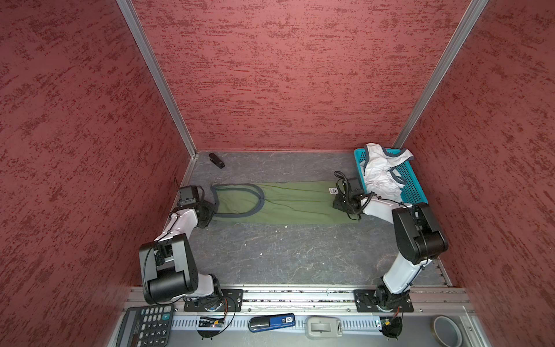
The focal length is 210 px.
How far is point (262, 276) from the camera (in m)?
0.812
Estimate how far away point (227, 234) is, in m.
0.919
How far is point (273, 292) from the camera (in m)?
0.784
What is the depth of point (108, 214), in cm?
66.5
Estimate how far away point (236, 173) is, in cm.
114.2
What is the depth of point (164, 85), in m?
0.929
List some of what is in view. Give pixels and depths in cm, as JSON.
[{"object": "small black stapler", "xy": [213, 157], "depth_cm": 117.1}, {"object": "black calculator", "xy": [141, 324], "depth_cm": 68.4}]
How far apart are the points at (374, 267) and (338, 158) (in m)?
0.601
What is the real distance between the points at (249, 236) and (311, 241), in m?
0.270
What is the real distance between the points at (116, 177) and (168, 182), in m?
0.334
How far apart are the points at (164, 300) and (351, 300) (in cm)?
62.5
